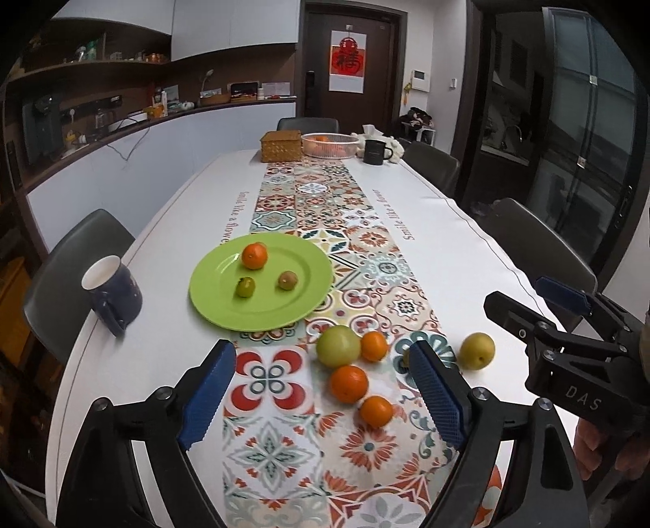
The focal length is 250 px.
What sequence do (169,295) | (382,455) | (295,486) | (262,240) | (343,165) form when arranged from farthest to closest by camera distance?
(343,165), (262,240), (169,295), (382,455), (295,486)

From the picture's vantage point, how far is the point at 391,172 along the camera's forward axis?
847mm

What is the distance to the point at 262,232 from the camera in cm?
48.9

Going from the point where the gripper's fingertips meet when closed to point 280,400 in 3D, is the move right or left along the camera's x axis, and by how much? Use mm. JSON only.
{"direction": "left", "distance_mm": 44}

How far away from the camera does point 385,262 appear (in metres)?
0.43

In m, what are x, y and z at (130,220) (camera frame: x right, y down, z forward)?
(-0.983, -0.287, 0.979)

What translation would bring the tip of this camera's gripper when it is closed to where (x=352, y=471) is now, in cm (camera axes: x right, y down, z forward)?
(2.9, 15.2, 5.4)

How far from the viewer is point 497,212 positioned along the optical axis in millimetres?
521

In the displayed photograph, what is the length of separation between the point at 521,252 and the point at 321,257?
0.47 m

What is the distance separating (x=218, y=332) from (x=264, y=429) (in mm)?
143

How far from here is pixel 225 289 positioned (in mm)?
355

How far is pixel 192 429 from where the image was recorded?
6.3 centimetres

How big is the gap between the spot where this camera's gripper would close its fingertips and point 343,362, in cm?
13.4

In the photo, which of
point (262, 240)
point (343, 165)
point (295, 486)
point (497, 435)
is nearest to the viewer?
point (497, 435)

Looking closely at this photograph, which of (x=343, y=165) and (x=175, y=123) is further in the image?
(x=175, y=123)

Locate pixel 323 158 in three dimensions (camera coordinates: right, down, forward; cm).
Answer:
(0.7, -48.2, 94.1)

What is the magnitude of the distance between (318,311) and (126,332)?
298mm

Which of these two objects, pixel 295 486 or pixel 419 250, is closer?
pixel 295 486

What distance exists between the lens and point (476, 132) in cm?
144.8

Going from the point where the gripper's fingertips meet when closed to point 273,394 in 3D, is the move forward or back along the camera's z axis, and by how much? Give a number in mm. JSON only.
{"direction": "forward", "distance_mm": 117}

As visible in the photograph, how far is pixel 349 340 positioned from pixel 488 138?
114.23 inches

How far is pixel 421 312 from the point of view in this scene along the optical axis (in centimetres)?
34.3

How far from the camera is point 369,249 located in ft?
1.50

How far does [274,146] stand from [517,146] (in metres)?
2.90

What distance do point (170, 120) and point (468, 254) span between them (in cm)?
185.0

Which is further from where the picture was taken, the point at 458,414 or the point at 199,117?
the point at 199,117

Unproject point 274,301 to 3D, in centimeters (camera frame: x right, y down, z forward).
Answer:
(-6.7, 3.6, 34.3)
